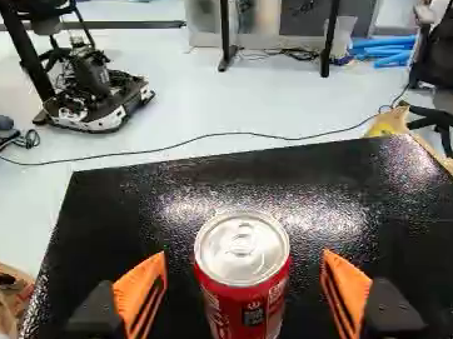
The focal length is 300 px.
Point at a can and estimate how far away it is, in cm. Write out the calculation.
Location: (242, 249)
Edges: (199, 283), (285, 283)
Size in the image = 285 − 199 = 86 px
Real size ≈ 4.7 cm
Distance from the camera = focal length × real size ÷ size in the image = 300 × 4.7 ÷ 86 = 16.4 cm
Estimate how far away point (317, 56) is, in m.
2.690
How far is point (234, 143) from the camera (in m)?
1.822
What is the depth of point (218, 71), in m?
2.543
